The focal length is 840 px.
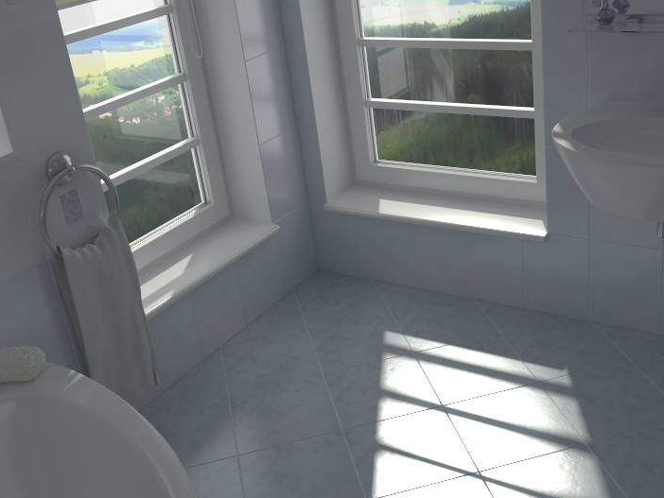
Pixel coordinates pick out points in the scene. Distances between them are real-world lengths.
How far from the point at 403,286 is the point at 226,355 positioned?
0.79 metres

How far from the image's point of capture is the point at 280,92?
10.8 ft

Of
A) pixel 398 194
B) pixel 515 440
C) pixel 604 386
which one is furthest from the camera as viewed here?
pixel 398 194

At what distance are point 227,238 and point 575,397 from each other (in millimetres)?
1445

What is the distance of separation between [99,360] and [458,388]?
115 centimetres

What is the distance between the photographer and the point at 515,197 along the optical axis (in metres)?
3.22

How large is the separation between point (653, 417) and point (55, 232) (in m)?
1.88

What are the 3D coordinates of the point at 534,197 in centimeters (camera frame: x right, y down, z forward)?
(78, -20, 318)

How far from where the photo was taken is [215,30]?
312cm

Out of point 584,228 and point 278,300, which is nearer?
point 584,228

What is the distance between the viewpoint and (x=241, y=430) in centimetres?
275

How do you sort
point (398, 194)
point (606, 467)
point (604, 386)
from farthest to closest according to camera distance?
point (398, 194), point (604, 386), point (606, 467)

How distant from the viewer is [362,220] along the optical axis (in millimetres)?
3451

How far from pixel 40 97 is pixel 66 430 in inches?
36.6

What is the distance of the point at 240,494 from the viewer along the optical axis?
2.48m

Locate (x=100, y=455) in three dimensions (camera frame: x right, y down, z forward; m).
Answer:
(-0.58, 0.52, 2.17)

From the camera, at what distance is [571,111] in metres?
2.74

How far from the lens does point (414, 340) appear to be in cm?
309

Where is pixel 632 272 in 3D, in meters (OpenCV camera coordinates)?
(1.04, 0.08, 2.87)

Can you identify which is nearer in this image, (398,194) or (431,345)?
(431,345)

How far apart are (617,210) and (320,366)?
121 cm

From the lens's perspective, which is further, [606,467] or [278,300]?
[278,300]

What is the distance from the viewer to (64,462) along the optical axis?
227 centimetres
